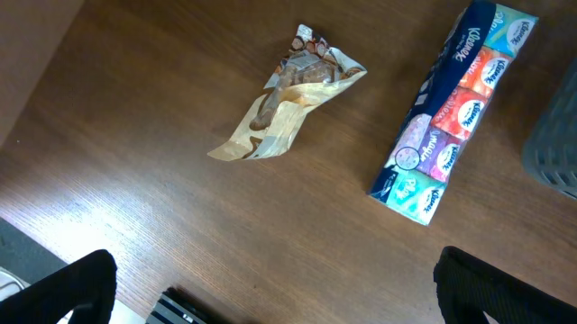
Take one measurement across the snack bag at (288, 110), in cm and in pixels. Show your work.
Physical span: about 16.6 cm
Endpoints: (255, 158), (333, 48)
Apparent span = sqrt((333 - 255)^2 + (158 - 48)^2) = 135 px
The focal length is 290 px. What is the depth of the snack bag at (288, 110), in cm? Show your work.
Distance = focal length * physical span / apparent span = 290 * 16.6 / 135 = 35.7 cm
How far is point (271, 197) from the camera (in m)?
0.41
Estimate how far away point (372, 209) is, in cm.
39.3
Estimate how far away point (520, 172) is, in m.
0.37
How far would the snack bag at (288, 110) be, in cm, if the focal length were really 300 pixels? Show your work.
Distance = focal length * physical span / apparent span = 300 * 16.6 / 135 = 36.9 cm
